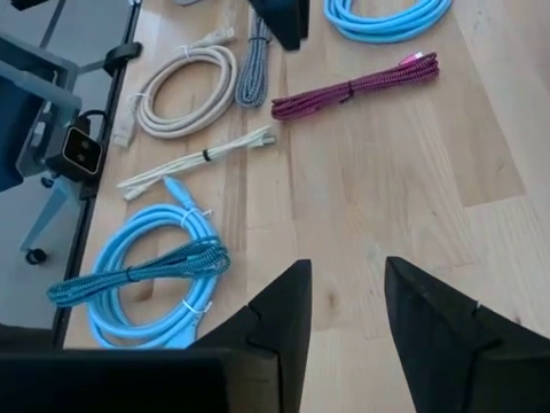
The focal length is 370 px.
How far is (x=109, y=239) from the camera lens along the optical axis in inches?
14.87

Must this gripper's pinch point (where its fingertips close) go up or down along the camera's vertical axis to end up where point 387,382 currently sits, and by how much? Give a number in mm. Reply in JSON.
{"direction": "down", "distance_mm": 102}

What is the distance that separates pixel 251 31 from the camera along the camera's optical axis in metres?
0.457

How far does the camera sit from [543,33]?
322 millimetres

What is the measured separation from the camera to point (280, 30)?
257mm

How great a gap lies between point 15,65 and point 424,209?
132.2 centimetres

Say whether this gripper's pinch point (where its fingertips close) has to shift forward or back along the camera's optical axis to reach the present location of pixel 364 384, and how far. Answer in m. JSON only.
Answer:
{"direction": "forward", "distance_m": 0.143}

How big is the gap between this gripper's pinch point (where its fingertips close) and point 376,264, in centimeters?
18.9

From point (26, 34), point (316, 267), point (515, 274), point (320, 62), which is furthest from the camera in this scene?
point (26, 34)

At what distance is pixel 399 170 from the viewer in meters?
0.315

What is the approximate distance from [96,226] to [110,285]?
4.33 inches

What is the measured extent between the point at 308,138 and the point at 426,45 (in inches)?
6.13

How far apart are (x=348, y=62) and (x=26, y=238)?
1.702 metres

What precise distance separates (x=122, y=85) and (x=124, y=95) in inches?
1.02

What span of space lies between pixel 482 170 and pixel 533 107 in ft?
0.245

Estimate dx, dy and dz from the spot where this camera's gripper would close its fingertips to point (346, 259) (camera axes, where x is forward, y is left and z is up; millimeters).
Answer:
(189, -37, -24)

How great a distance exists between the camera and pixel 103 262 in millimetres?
368

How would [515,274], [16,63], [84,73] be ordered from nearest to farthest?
[515,274] → [16,63] → [84,73]

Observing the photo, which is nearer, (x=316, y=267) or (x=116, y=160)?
(x=316, y=267)

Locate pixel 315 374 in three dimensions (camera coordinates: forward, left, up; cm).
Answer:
(26.6, -3.0, -12.2)

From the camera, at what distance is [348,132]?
351mm

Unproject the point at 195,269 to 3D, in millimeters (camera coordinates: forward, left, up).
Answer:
(303, 63, -50)

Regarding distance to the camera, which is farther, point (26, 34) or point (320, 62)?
point (26, 34)

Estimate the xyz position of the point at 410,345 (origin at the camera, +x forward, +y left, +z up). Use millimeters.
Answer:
(82, -31, -32)

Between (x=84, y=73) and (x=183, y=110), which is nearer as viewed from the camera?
(x=183, y=110)

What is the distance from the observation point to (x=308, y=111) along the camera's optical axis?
1.230ft

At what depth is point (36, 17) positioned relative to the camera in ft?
9.198
